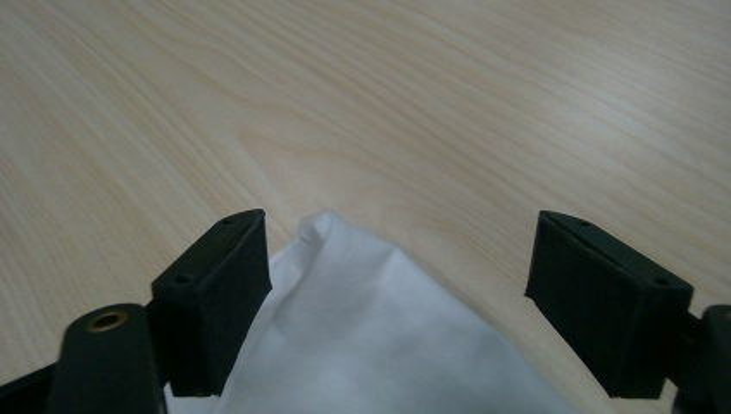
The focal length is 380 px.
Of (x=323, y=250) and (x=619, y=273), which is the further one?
(x=323, y=250)

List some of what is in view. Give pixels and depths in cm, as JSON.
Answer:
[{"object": "white folded cotton garment", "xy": [362, 330], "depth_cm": 12.3}]

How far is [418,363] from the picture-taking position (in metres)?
0.12

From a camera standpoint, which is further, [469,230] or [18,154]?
[18,154]

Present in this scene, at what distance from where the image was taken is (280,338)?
12.1 cm

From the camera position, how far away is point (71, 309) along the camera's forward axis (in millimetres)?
131

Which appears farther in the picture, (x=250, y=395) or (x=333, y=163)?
(x=333, y=163)

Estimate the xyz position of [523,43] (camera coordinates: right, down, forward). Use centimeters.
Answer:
(8.5, -8.8, 19.8)

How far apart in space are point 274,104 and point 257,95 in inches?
0.42

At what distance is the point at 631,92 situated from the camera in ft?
0.59

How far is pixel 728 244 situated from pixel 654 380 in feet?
0.36

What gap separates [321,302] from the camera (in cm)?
12.8

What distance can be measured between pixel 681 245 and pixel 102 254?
0.719ft

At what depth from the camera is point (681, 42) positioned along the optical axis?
0.652 feet

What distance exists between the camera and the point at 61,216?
15.0cm

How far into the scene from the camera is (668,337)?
0.07 meters

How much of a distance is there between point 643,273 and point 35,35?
293 millimetres

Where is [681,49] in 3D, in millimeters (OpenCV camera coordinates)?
(167, -84, 196)
